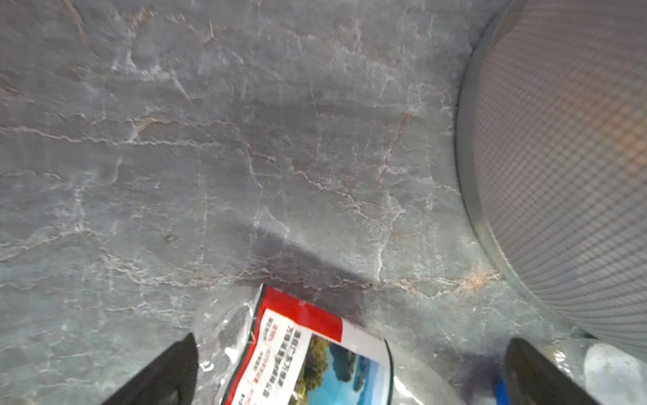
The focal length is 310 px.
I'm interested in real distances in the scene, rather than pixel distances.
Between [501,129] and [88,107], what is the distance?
7.62 inches

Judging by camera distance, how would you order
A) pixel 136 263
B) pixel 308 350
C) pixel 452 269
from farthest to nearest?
1. pixel 452 269
2. pixel 136 263
3. pixel 308 350

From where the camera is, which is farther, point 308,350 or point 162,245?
point 162,245

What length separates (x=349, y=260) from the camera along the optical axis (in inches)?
6.72

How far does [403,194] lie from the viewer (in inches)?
6.87

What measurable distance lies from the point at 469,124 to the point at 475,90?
0.017 m

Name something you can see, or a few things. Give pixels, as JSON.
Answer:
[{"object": "clear red-labelled bottle", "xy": [311, 385]}]

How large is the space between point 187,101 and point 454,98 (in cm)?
14.7

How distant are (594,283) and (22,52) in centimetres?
26.1

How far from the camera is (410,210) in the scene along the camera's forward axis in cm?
17.6

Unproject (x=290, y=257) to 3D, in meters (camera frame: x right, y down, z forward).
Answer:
(-0.017, 0.026, 0.165)

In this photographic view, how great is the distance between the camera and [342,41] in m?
0.165

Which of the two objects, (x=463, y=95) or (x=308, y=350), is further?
(x=463, y=95)

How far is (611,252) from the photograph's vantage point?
0.338 ft

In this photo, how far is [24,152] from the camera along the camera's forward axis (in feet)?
0.478

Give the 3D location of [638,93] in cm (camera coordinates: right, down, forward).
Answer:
(9.0, -2.9, 8.2)

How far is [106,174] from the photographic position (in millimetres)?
151

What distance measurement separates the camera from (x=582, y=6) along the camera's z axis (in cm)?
10.2
